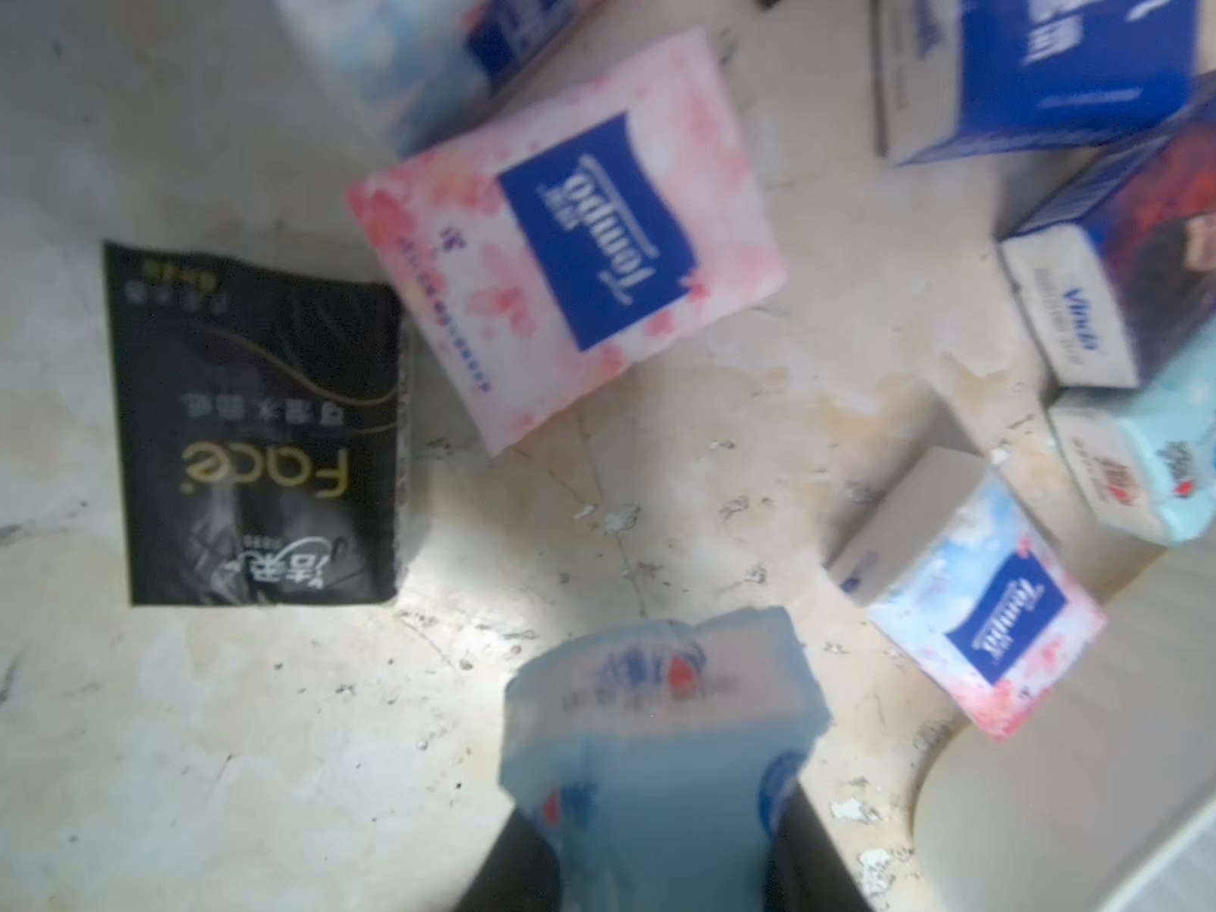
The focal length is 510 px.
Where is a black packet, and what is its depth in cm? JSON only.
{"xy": [259, 359], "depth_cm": 9.2}
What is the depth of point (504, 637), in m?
0.139
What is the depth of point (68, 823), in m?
0.120
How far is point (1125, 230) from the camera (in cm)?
13.1
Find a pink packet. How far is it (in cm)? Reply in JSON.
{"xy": [568, 236], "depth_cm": 9.5}
